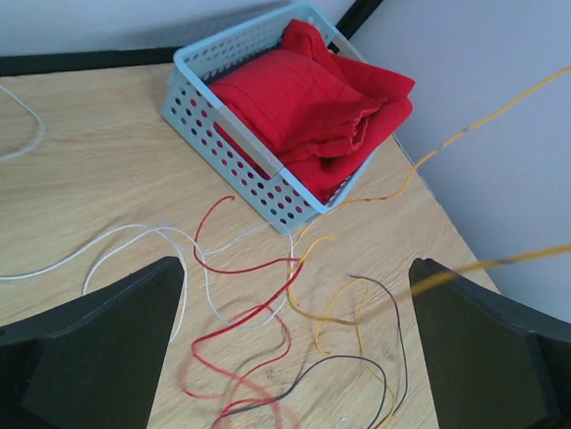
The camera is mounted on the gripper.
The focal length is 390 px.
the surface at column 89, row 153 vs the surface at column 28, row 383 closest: surface at column 28, row 383
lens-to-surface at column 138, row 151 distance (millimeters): 384
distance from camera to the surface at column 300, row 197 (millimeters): 379
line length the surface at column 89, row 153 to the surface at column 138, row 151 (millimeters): 44
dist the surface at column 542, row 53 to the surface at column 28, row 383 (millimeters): 692
